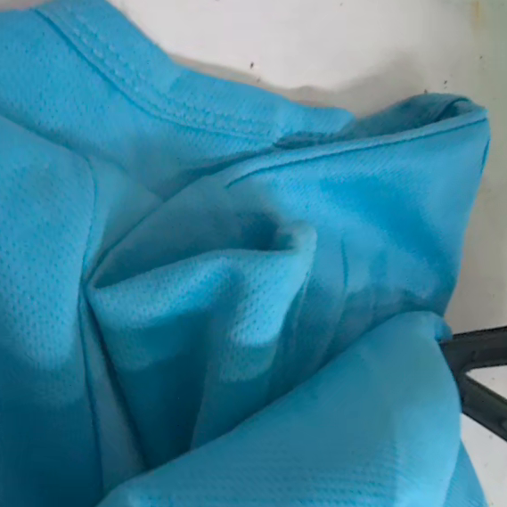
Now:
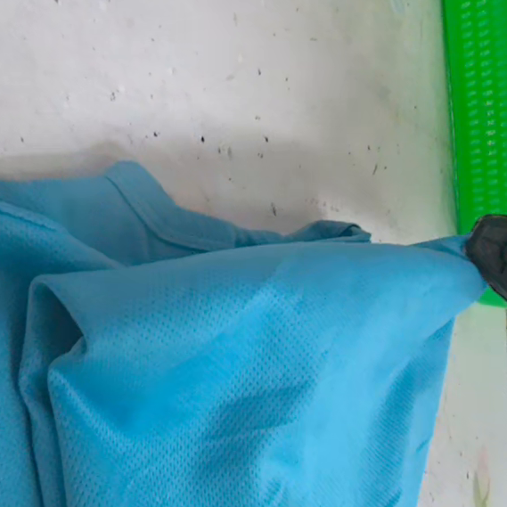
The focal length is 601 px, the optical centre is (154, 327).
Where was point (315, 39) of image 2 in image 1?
out of view
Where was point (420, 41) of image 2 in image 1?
out of view
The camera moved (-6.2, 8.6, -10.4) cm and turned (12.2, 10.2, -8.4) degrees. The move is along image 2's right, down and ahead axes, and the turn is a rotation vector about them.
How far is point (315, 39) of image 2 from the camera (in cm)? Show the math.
Same point in image 1: out of view, so can't triangulate
Depth: about 32.5 cm
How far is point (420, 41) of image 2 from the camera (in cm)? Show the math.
Same point in image 1: out of view, so can't triangulate
Depth: about 45.6 cm
